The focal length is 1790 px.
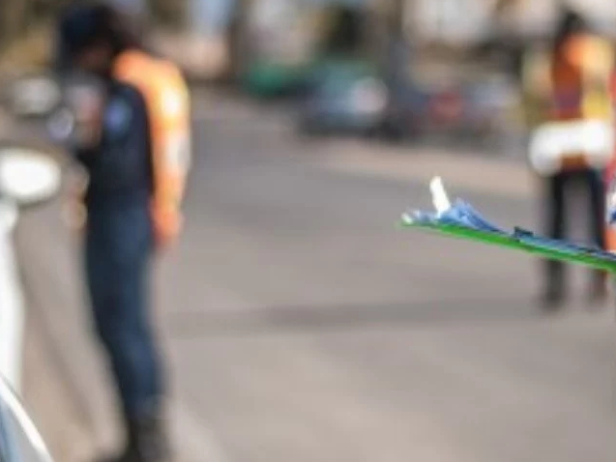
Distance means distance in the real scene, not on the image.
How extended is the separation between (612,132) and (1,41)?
4004cm

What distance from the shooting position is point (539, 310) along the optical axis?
1140 centimetres

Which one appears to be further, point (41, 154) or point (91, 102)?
point (41, 154)

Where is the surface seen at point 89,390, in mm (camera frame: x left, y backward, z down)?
(1081, -8923, 792)

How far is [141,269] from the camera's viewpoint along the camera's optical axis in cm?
690

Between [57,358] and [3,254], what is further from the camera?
[57,358]

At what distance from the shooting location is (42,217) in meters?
20.8

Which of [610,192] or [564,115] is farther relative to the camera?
[564,115]

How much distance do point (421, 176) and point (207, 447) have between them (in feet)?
69.1

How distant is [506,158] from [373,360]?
2636 centimetres

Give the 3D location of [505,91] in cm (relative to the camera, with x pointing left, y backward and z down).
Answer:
(-494, -4462, -350)

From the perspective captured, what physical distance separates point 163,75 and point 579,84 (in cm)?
447

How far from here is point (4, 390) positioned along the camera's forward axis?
277 cm

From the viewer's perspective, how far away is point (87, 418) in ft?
26.8

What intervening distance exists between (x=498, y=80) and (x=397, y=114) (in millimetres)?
17623

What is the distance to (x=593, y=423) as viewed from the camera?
793cm

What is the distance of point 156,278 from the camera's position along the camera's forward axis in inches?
547

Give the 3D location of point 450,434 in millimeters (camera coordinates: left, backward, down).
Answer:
(-615, -7743, 881)

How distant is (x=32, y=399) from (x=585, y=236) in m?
5.53

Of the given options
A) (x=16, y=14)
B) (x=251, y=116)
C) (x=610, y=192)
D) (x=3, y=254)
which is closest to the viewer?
(x=610, y=192)

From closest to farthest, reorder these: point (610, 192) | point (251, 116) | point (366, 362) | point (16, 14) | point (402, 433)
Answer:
point (610, 192), point (402, 433), point (366, 362), point (16, 14), point (251, 116)

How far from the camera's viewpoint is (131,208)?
6881mm

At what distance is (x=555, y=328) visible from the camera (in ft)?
35.2
